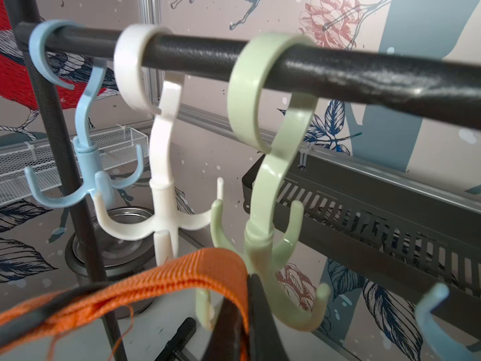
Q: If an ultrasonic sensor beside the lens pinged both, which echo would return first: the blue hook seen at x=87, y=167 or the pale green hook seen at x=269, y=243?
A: The pale green hook
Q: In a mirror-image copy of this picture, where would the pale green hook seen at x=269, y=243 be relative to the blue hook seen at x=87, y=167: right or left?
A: Left
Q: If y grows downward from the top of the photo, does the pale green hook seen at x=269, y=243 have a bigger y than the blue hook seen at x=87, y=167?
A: Yes
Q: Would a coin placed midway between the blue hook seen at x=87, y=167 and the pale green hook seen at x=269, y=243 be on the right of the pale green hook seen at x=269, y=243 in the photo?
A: No
